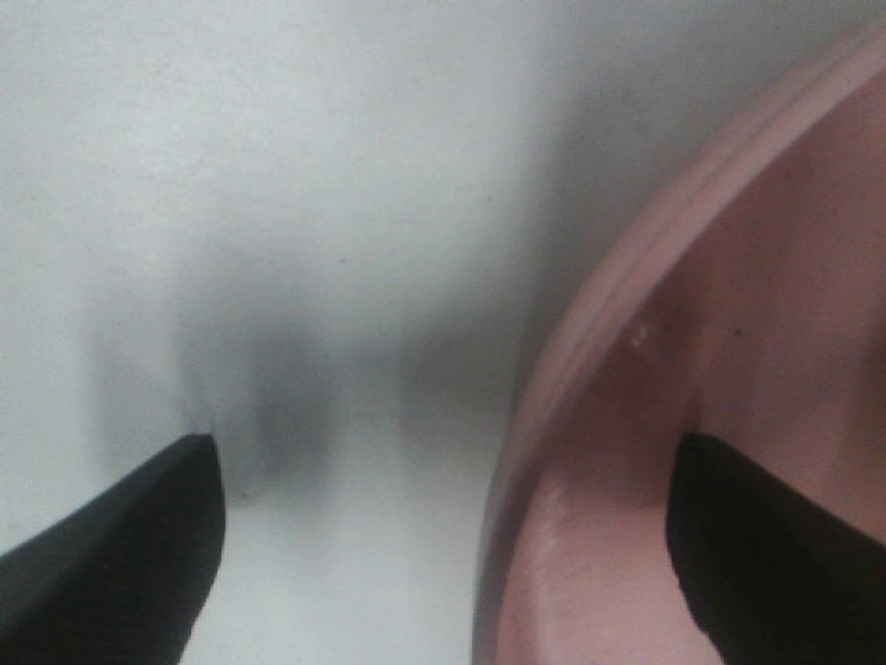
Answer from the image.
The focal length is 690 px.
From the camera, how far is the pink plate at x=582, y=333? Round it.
5 inches.

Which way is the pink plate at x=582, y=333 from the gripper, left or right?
Right.

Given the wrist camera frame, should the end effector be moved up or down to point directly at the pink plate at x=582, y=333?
Up.

